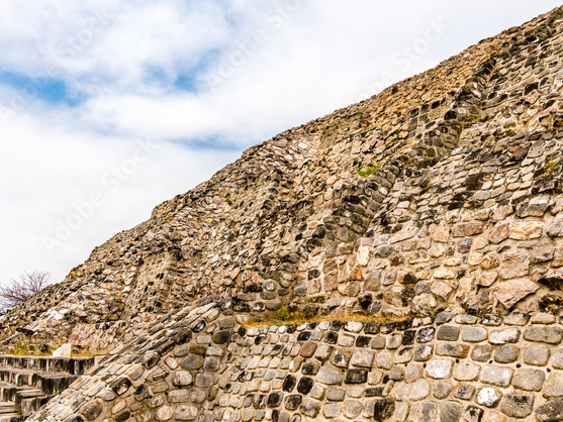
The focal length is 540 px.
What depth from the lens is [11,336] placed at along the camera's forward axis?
14099mm

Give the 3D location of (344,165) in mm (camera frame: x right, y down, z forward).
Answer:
(1471, -1061, 12331)

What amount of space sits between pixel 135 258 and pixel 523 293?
44.2 ft

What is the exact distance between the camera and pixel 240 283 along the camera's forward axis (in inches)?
368

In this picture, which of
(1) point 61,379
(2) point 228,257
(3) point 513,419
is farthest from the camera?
(2) point 228,257

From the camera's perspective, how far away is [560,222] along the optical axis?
15.0ft

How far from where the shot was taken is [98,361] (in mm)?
7475

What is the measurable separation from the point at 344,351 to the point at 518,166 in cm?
274

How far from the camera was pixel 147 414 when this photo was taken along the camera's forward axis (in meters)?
6.29

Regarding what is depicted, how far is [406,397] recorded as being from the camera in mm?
4312

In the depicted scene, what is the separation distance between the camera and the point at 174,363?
21.4 ft

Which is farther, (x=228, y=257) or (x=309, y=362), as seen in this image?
(x=228, y=257)

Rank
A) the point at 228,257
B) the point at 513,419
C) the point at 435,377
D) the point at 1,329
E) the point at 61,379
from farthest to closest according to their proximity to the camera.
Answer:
the point at 1,329
the point at 228,257
the point at 61,379
the point at 435,377
the point at 513,419

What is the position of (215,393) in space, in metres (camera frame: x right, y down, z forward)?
(-0.79, 2.24, 6.57)

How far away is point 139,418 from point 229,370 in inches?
45.4

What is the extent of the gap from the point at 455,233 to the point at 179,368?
3.63 m

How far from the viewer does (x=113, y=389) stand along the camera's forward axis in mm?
6177

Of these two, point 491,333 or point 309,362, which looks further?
point 309,362

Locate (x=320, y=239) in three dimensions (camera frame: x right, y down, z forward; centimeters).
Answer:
(60, 43, 792)

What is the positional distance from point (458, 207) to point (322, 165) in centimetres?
777

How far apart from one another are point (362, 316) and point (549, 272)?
212 cm

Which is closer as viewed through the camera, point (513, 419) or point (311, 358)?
point (513, 419)

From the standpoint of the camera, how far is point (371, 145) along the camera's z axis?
11.7 metres
